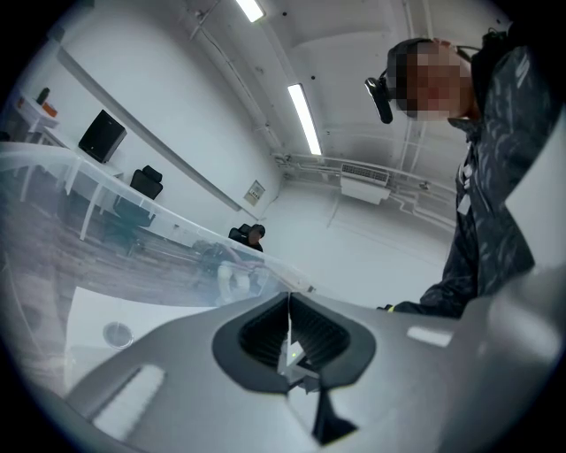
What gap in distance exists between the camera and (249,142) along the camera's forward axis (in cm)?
258.2

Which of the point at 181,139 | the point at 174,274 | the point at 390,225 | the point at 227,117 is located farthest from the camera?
the point at 390,225

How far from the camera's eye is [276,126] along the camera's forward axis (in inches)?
95.28

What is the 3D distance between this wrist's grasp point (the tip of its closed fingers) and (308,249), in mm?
2790

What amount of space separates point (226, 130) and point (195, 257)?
282.0 cm

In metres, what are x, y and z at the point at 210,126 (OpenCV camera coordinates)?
(-1.325, -1.744, 1.870)

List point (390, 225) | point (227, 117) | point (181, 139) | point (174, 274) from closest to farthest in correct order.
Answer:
point (174, 274)
point (181, 139)
point (227, 117)
point (390, 225)

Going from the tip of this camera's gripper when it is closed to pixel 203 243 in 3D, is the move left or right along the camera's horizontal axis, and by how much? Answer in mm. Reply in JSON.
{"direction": "left", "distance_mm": 163}

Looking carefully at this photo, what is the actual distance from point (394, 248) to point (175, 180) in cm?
419.8

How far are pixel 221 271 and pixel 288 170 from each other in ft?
12.059

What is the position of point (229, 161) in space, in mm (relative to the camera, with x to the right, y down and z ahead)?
(-1128, -1281, 2419)

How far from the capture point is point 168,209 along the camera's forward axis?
75.07 inches

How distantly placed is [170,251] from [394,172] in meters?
3.111

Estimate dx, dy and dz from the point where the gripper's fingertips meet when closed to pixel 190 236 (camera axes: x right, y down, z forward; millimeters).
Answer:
(-174, -33, 94)

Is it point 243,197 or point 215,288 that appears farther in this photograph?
point 243,197

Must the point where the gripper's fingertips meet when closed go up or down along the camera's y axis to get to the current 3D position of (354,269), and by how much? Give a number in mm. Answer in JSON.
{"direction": "down", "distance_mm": 794}

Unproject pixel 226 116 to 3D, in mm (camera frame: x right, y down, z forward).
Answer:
(-1105, -2046, 1977)

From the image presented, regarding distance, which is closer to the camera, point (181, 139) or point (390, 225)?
point (181, 139)

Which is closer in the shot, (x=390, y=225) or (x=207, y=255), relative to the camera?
(x=207, y=255)

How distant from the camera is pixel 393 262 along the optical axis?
2.077m

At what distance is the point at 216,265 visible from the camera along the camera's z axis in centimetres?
27.3

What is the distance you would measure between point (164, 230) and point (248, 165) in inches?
118.14

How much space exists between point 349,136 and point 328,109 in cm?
63.3

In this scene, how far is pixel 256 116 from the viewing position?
225.8 centimetres

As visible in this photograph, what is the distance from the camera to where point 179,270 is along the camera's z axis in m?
0.214

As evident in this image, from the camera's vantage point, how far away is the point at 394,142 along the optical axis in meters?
1.654

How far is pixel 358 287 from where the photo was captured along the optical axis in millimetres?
2151
